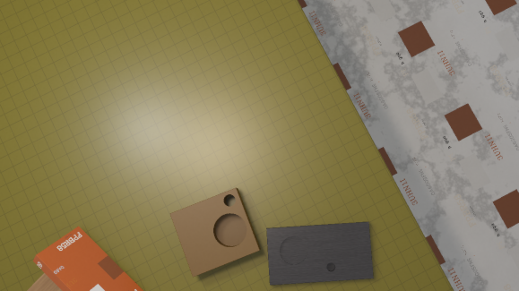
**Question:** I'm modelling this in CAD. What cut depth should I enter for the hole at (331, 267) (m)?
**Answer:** 0.012 meters

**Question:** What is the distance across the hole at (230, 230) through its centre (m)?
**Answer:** 0.047 meters

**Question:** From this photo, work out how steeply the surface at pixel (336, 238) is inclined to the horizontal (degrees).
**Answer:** 0°

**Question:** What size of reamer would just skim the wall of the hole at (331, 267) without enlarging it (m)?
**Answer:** 0.013 meters

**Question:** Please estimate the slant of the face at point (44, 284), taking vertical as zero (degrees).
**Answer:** 90°

